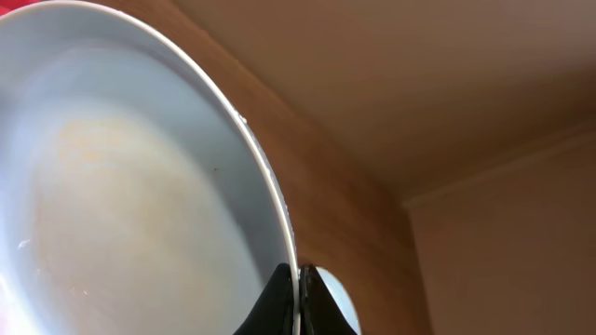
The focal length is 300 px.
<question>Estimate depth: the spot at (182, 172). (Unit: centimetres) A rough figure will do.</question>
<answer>11cm.</answer>
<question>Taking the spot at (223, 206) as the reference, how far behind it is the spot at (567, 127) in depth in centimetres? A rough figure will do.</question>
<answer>56cm.</answer>
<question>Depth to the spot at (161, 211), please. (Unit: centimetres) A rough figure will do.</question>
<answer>11cm.</answer>
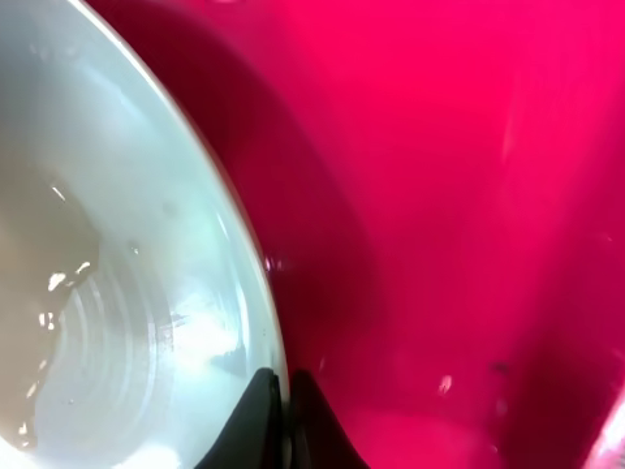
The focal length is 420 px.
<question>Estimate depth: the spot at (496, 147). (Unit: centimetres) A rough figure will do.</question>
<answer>8cm.</answer>
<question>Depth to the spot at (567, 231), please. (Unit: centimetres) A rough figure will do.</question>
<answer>8cm.</answer>
